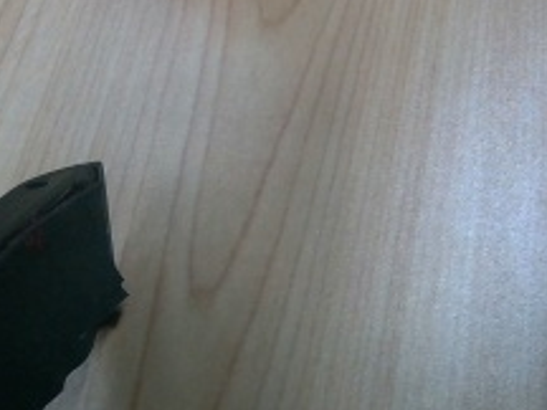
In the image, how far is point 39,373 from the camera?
0.073m

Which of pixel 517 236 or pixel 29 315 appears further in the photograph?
pixel 517 236

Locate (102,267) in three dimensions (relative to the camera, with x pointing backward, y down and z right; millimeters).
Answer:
(-86, 9, -25)

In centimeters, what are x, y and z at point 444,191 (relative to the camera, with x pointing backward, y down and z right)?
(-10.3, -0.3, 3.3)

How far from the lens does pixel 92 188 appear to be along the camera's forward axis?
8.2cm

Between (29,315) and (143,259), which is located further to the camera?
(143,259)

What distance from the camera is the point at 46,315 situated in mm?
73

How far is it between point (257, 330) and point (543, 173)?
0.202 ft

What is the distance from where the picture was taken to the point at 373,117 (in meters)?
0.109

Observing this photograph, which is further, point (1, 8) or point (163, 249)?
point (1, 8)

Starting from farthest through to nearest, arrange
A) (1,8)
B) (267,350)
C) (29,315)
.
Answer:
(1,8), (267,350), (29,315)

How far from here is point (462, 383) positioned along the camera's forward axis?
0.091 metres

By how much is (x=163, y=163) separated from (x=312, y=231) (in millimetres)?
32

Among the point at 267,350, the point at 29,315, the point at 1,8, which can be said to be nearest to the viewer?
the point at 29,315

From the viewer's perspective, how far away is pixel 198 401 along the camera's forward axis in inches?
3.71

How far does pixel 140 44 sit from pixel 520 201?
0.084 meters

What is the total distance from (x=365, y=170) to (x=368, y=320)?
0.028m

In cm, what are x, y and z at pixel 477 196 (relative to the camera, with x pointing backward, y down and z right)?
(-10.2, -0.2, 3.9)

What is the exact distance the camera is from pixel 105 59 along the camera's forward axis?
118mm

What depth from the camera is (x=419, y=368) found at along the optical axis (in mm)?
93

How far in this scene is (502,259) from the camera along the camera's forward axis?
0.097m

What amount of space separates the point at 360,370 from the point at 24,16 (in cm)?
10.3

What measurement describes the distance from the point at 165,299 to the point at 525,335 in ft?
0.207
